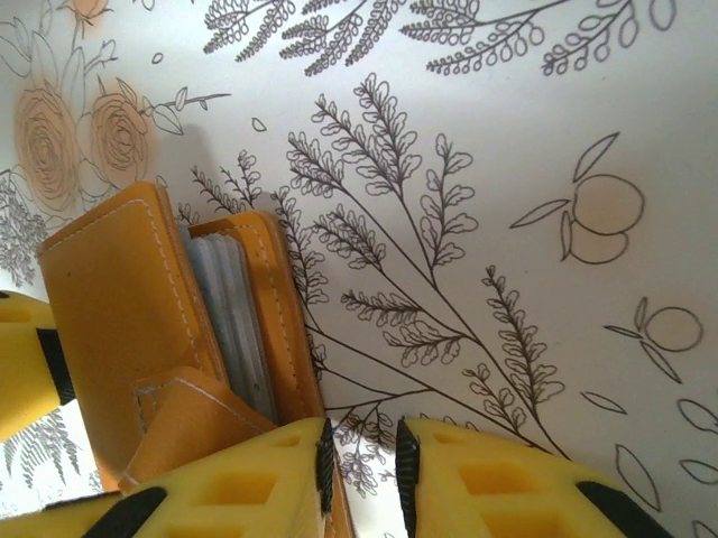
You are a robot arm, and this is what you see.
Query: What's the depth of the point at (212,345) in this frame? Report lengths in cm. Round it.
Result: Looks like 9 cm.
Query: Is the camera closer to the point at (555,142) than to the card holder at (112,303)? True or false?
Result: True.
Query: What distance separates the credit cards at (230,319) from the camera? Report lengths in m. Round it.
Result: Close to 0.10 m.
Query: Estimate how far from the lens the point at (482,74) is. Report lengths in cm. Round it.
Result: Approximately 7 cm.
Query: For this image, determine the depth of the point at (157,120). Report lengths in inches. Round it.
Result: Somewhere near 4 in.
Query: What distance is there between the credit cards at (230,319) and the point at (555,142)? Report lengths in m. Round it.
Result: I'd say 0.07 m.
